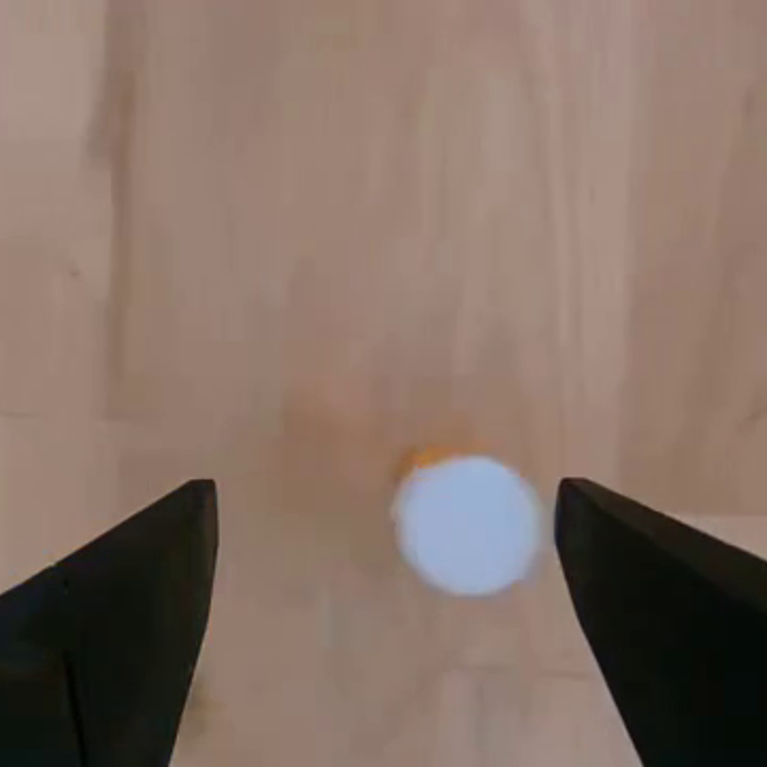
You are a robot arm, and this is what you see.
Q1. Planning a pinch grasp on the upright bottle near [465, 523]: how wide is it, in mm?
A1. 27

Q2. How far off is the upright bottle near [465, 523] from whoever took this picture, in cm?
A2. 13

